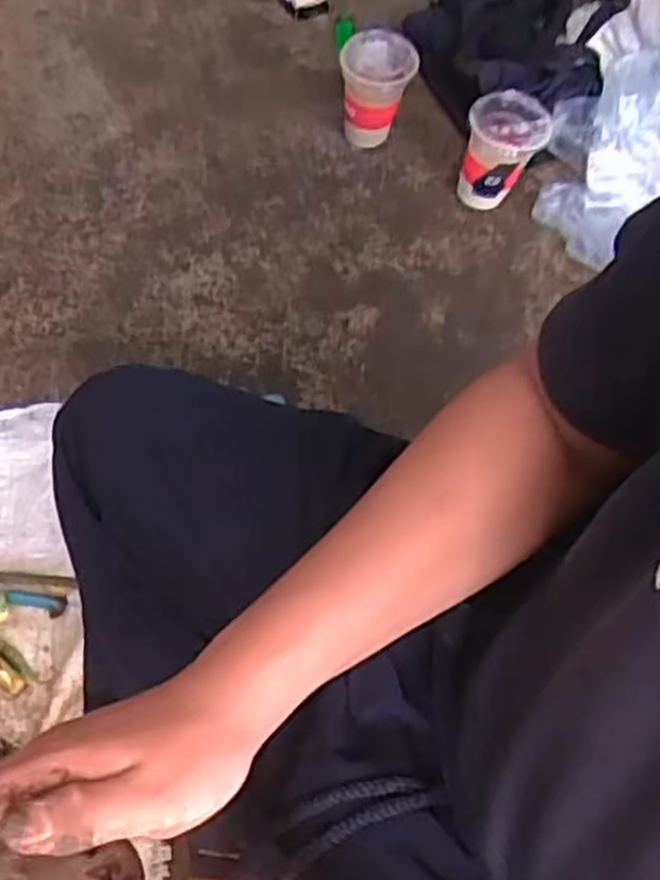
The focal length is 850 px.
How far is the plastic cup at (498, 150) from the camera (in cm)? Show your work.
Edges: (537, 99), (458, 199)
True span ≈ 15.5 cm
Span in the image = √((537 - 458)² + (199 - 99)²) = 127 px
Depth = focal length · true span / span in the image = 850 · 15.5 / 127 = 103.7 cm
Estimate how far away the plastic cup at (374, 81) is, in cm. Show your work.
Edges: (371, 28), (379, 146)
True span ≈ 15.1 cm
Span in the image = √((379 - 371)² + (146 - 28)²) = 118 px
Depth = focal length · true span / span in the image = 850 · 15.1 / 118 = 108.8 cm
